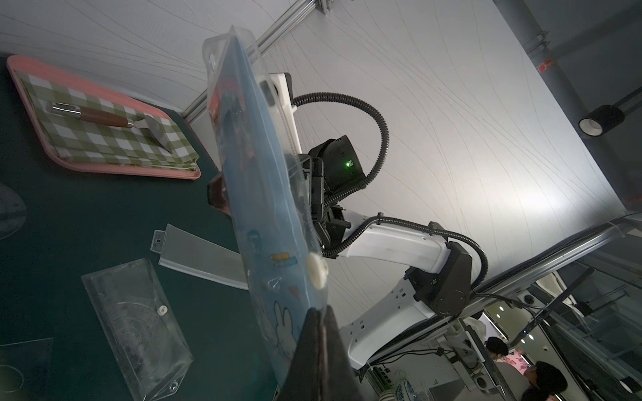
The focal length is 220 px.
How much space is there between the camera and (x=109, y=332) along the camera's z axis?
0.28 metres

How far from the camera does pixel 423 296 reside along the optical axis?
1.266ft

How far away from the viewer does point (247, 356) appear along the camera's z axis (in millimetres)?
436

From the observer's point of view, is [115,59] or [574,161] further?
[574,161]

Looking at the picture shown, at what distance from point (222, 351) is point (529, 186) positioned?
859 mm

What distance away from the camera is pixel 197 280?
1.427 feet

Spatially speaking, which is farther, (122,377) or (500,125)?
(500,125)

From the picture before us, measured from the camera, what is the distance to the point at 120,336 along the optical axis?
0.952 feet

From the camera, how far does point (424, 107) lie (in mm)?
671

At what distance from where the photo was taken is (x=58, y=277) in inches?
10.67

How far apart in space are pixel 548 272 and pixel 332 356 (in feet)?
2.91

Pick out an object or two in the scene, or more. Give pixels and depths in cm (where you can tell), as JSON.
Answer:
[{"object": "checked cloth", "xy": [103, 142], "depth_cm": 41.9}, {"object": "pink tray", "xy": [114, 170], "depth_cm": 40.6}, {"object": "white snap button", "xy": [317, 274]}]

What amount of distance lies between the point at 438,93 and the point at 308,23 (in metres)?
0.45

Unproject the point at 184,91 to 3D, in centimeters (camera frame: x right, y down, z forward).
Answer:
(-41.3, -29.8, 69.8)

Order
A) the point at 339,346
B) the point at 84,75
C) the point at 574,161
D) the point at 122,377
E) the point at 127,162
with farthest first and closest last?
the point at 574,161
the point at 84,75
the point at 127,162
the point at 122,377
the point at 339,346

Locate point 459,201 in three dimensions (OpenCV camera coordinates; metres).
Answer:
(0.430, 0.023, 0.677)

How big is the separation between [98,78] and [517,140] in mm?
1071

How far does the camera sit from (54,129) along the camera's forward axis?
352 mm
